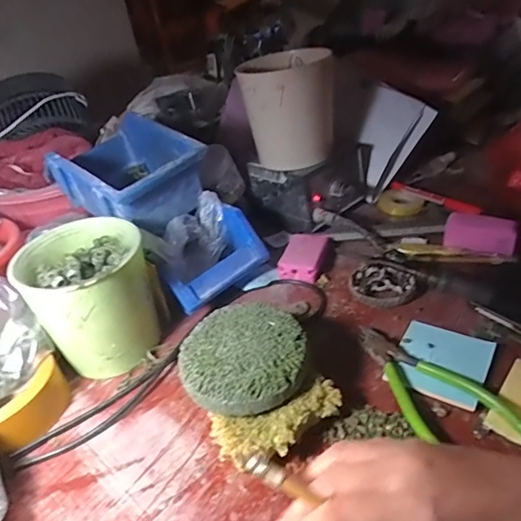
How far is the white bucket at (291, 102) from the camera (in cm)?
58.2
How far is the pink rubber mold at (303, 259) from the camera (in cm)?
55.4
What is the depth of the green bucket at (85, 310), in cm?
45.0
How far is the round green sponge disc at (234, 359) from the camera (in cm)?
37.9
